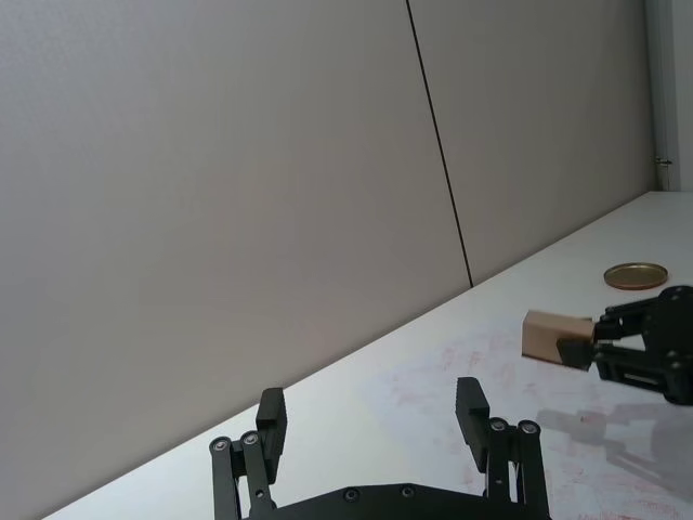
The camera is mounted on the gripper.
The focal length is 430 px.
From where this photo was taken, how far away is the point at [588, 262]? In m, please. 0.590
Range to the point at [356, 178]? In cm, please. 51.6
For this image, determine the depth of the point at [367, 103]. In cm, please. 50.9
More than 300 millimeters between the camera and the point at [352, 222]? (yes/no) yes
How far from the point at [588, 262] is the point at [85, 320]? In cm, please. 61.7
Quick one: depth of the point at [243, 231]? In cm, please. 46.4
